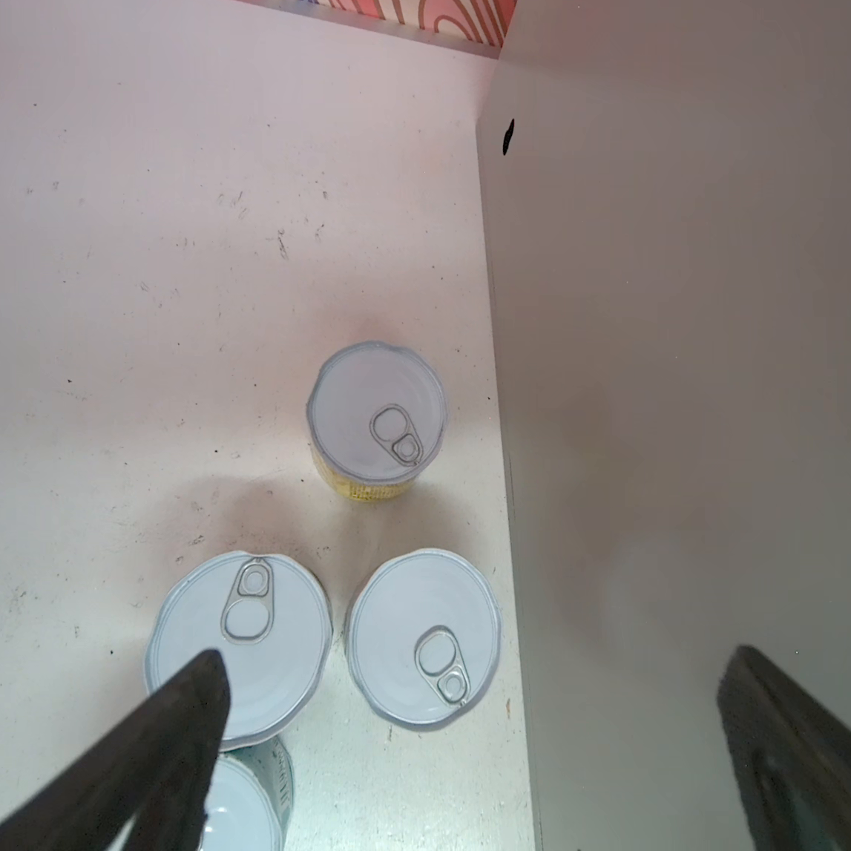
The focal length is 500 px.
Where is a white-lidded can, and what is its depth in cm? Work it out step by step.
Position in the image: (247, 608)
Endpoints: (173, 587), (311, 695)
Span in the image = sqrt((311 - 173)**2 + (695 - 587)**2) = 175 px
True span ~ 7.4 cm
Depth = focal length * true span / span in the image = 500 * 7.4 / 175 = 21.1 cm
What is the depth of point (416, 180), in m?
0.390
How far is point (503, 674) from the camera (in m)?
0.298
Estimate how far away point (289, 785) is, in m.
0.250
